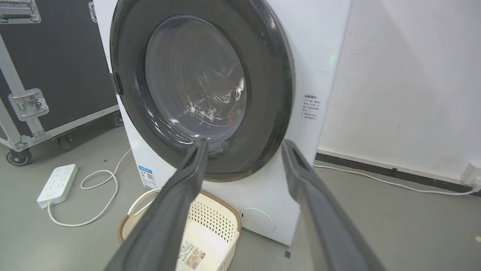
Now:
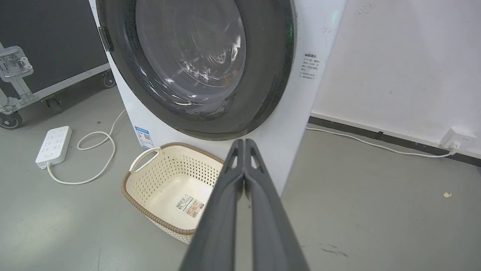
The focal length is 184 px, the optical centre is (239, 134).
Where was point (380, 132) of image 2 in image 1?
[394, 169]
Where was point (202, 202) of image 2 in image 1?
[204, 251]
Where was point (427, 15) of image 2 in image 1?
[424, 52]
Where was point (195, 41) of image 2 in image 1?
[199, 85]
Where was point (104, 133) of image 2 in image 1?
[109, 171]
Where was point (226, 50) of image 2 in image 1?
[230, 91]
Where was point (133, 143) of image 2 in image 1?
[136, 183]
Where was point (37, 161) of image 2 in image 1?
[39, 200]
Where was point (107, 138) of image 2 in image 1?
[111, 177]
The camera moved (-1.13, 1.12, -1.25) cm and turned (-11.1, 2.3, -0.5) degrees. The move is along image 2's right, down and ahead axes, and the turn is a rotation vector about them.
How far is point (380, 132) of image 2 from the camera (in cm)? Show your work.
In image 1: (394, 169)
Lens distortion: small
Without the rotation = (394, 169) rotated by (11.1, -2.3, 0.5) degrees = (379, 134)
Disparity in y = 134 − 132 = 2 px, too small to triangulate
Depth ≈ 88.3 cm
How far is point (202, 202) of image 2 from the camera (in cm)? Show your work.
In image 1: (204, 251)
Lens distortion: small
Without the rotation = (204, 251) rotated by (11.1, -2.3, 0.5) degrees = (199, 206)
Disparity in y = 206 − 202 = 4 px, too small to triangulate
Depth ≈ 63.0 cm
